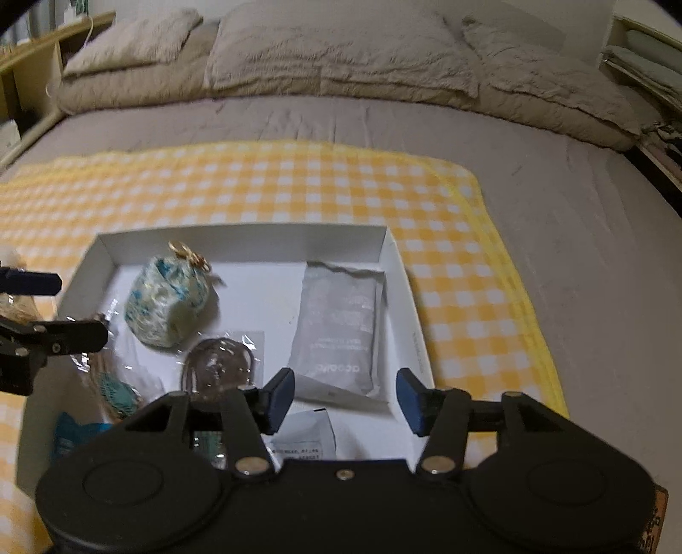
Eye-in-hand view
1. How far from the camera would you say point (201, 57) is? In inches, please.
I'd estimate 23 in.
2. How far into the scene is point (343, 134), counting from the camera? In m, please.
I'd say 0.52 m.
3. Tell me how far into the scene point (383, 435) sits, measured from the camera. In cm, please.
Point (383, 435) sits about 23 cm away.
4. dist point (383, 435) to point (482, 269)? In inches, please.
I'd say 9 in.
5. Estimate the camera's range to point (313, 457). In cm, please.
About 20 cm from the camera.
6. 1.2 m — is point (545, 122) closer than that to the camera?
Yes.
